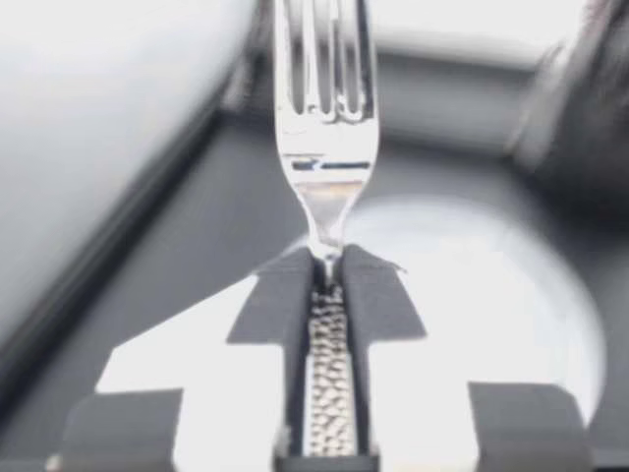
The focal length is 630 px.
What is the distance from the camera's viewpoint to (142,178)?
2.036 ft

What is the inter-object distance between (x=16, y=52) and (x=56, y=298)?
0.197 meters

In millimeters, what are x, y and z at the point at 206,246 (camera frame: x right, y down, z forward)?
(-113, 12, 559)

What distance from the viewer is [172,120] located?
25.84 inches

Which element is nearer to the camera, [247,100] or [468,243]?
[468,243]

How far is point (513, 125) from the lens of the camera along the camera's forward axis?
2.169 ft

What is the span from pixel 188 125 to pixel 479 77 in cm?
33.7

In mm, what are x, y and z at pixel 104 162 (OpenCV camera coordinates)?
(-207, -64, 568)

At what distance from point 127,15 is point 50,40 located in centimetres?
9.6

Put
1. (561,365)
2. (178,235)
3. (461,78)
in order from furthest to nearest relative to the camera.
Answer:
(461,78)
(178,235)
(561,365)

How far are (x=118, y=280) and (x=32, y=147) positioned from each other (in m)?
0.127

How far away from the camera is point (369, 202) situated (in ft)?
1.945

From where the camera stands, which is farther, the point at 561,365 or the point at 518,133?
the point at 518,133

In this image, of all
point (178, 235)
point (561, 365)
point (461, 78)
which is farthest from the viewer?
point (461, 78)

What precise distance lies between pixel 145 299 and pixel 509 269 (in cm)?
30.3

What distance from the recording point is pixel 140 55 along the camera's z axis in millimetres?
582

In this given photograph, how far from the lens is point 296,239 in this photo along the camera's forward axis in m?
0.561

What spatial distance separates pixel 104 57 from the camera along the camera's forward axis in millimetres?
535

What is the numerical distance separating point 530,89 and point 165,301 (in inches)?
17.13

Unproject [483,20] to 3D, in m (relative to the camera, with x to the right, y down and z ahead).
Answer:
(0.197, -0.282, 0.829)

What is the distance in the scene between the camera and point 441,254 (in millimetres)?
542

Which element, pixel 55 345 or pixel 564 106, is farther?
pixel 564 106

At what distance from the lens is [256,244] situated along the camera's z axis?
1.835 ft
